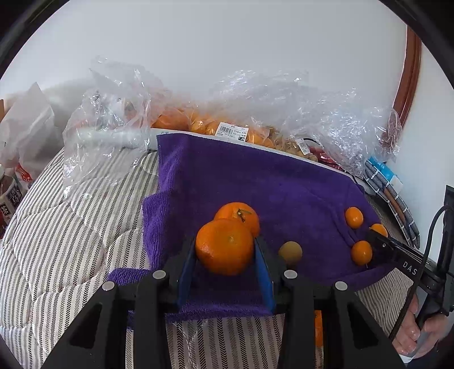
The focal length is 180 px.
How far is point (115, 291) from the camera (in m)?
0.061
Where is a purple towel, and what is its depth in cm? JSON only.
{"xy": [300, 200], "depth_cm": 23.5}
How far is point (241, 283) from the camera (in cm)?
13.4
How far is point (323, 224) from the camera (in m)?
0.212
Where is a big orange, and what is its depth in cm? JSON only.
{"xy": [224, 242], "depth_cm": 10.4}
